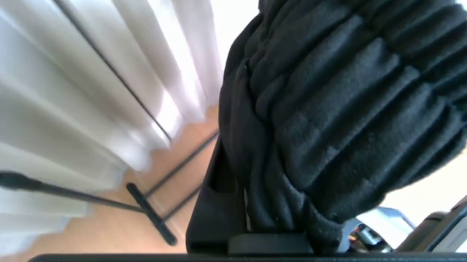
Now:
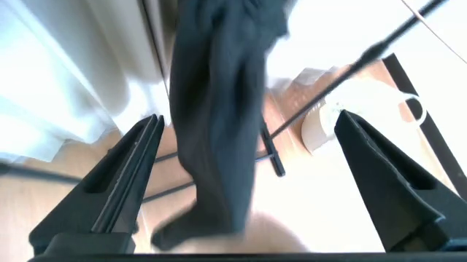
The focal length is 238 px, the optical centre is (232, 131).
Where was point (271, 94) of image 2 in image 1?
hidden
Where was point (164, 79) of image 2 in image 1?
[141, 101]
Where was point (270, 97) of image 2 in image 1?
hidden
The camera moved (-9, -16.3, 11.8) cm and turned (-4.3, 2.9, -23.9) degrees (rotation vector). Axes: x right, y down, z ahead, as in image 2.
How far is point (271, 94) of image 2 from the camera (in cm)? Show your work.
In image 1: hidden, so can't triangulate
Estimated depth ≈ 141.3 cm
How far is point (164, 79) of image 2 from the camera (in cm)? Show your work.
In image 1: (141, 101)
Lens distortion: small
Without the rotation = (141, 101) rotated by (4.3, -2.9, 23.9) degrees = (150, 44)
Parallax in y = 44 − 79 = -35 px
Pixels from centre = 44 − 131 = -87 px
Depth = (focal length × move down − pixels from centre × move ahead) / parallax = (238 × (-16.3) − (-87) × 11.8) / (-35) = (-3879.4 − (-1026.6)) / (-35) = -2852.8 / (-35) = 81.5 cm
